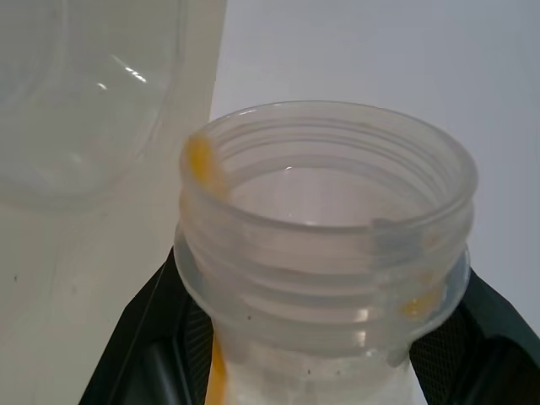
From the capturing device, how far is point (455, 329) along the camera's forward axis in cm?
6.7

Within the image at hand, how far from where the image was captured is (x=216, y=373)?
0.08 meters

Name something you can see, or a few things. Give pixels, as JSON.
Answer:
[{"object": "lip", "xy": [198, 160]}]

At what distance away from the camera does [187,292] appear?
66 mm
